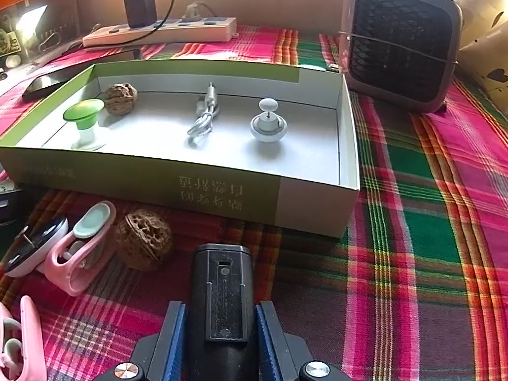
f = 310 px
### The walnut seen at (144,243): how wide?
A. 0.028 meters
B. 0.057 meters
A

### the small heater seen at (401,28) or the walnut seen at (144,243) nearer to camera
A. the walnut
B. the small heater
A

